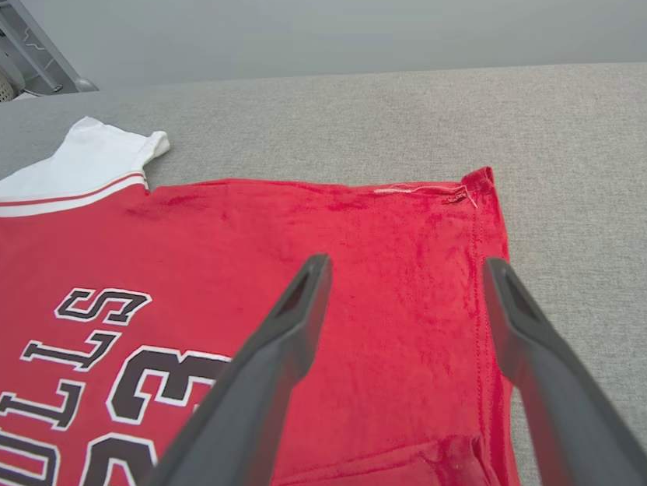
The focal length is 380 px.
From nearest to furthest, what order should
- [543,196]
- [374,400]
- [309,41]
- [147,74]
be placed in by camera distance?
1. [374,400]
2. [543,196]
3. [309,41]
4. [147,74]

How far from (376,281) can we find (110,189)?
0.227 m

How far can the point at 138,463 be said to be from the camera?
8.10 inches

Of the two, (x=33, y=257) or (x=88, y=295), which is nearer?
(x=88, y=295)

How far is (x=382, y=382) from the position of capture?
19.1cm

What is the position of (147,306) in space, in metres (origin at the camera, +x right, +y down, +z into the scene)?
(-0.105, 0.038, 0.253)

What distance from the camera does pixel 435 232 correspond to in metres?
0.230

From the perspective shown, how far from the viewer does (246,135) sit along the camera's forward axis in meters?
0.334

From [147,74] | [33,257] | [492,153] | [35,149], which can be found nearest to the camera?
[492,153]

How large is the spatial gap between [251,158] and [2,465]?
23.4 centimetres

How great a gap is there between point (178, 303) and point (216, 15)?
1.611ft

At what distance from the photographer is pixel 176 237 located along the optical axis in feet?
0.917

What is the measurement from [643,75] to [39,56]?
1575 mm

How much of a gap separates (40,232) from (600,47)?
0.620 metres

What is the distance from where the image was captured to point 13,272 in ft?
0.996

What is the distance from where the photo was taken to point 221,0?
54.9 centimetres

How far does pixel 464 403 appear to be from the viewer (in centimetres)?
17.5

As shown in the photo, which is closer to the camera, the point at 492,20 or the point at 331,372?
the point at 331,372

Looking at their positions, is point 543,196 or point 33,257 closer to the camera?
point 543,196

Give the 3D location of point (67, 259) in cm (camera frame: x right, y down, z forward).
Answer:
(-17.7, 1.1, 29.7)

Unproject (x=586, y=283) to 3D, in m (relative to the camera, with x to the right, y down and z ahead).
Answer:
(0.147, 0.023, 0.193)

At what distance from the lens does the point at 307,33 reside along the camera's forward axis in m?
0.546

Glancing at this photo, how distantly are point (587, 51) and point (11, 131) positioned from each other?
68.1 centimetres
